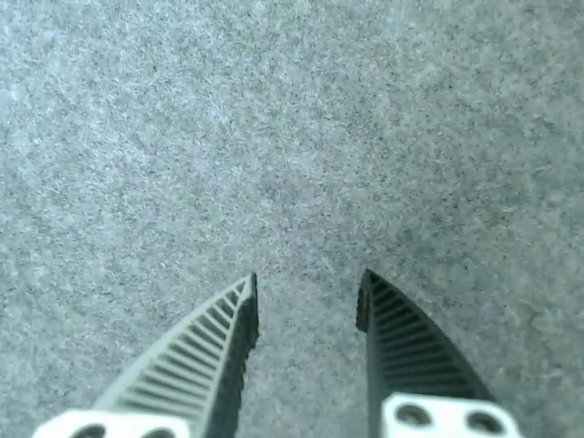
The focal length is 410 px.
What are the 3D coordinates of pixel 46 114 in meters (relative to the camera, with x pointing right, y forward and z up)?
(-0.116, 0.196, 0.050)

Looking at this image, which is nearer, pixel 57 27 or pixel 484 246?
pixel 57 27

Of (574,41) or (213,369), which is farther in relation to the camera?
(574,41)

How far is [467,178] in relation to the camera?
216 millimetres

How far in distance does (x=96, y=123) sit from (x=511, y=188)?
0.699 feet

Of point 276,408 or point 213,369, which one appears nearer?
point 213,369

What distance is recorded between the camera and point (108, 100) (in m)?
0.199

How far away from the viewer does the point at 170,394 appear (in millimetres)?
82

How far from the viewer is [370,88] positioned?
209mm

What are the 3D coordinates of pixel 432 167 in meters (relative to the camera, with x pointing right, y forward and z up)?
(0.074, 0.214, 0.027)

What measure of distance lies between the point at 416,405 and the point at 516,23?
21.7 cm

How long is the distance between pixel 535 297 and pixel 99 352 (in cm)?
23.0

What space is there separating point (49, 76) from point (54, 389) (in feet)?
0.500

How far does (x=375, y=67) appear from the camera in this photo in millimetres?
209

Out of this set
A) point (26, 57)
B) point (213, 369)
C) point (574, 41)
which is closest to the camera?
point (213, 369)

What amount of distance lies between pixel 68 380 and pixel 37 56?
157mm

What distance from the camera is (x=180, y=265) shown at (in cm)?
20.7

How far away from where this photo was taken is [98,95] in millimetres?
198

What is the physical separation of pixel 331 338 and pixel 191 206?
0.099 m

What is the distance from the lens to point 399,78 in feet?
0.689

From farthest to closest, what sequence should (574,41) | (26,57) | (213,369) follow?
1. (574,41)
2. (26,57)
3. (213,369)

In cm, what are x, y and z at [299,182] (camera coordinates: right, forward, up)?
(0.5, 21.0, 1.9)

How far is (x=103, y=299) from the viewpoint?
0.671 ft
